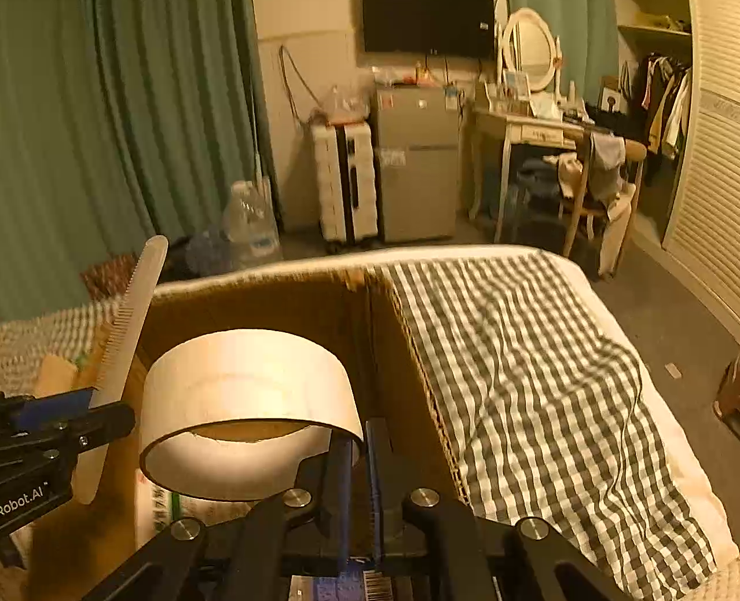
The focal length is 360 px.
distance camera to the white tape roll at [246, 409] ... 3.4 inches.
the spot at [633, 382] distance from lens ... 11.8 inches.
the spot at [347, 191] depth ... 62.6 inches.
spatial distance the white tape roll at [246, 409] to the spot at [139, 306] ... 4.9 inches.
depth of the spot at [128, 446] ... 7.9 inches.
